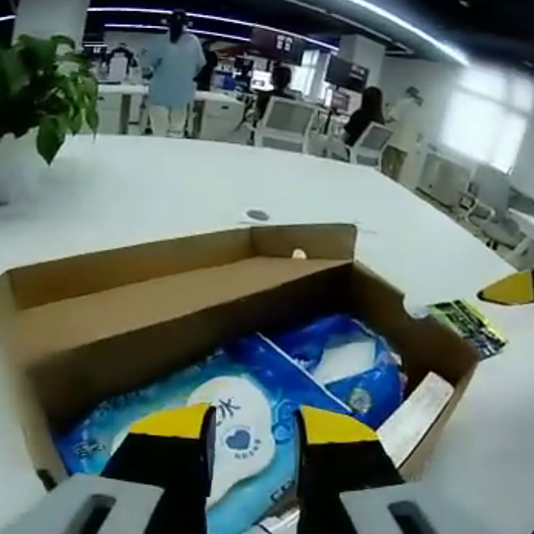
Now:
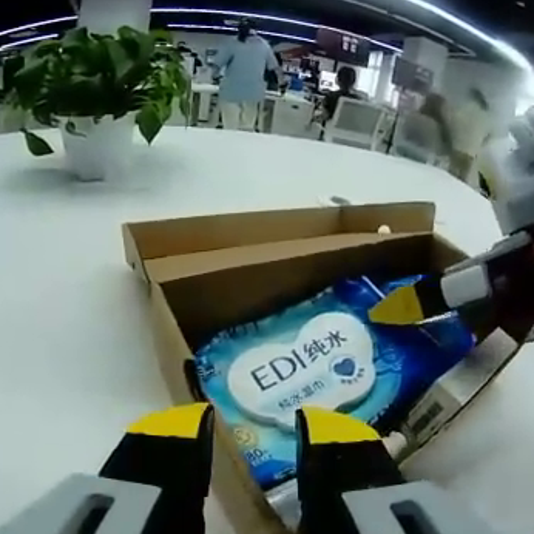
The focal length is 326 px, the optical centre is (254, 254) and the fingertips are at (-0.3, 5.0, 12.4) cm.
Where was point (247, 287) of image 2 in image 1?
[126, 349]
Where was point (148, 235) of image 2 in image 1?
[30, 281]
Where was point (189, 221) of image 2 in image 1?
[76, 260]
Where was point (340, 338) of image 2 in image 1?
[232, 407]
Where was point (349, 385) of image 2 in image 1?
[244, 459]
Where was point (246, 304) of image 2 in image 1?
[128, 368]
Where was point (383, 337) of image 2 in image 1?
[283, 400]
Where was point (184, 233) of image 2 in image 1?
[70, 275]
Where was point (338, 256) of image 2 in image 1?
[232, 306]
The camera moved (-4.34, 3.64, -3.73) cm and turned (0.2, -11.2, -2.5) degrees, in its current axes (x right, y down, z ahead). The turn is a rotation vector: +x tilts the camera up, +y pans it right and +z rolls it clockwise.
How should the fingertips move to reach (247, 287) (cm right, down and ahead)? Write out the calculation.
In image 1: (126, 349)
Lens distortion: too large to triangulate
Depth by eye ≈ 22.9 cm
Right of the camera = (x − centre x) × depth ÷ focal length = (247 − 254) × 22.9 ÷ 326 = -0.5 cm
Down from the camera = (y − centre y) × depth ÷ focal length = (287 − 254) × 22.9 ÷ 326 = 2.3 cm
From the fingertips = (right, down, depth) − fingertips = (-0.5, 2.3, 22.9) − (-0.3, 5.0, 12.4) = (-0.2, -2.7, 10.5) cm
Would the fingertips close on that exact spot? no
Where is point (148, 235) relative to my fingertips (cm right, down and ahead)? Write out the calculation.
In image 1: (30, 281)
Lens distortion: too large to triangulate
Depth by eye ≈ 32.5 cm
Right of the camera ≈ -11.0 cm
Down from the camera ≈ -2.0 cm
From the fingertips = (right, down, depth) − fingertips = (-11.0, -2.0, 32.5) − (-0.3, 5.0, 12.4) = (-10.7, -7.0, 20.1) cm
Would the fingertips close on that exact spot? no
